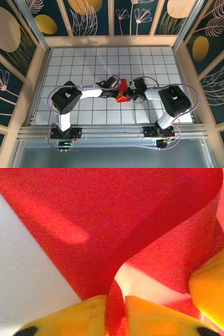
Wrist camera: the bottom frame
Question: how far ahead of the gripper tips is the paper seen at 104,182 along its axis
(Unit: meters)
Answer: Close to 0.028 meters.

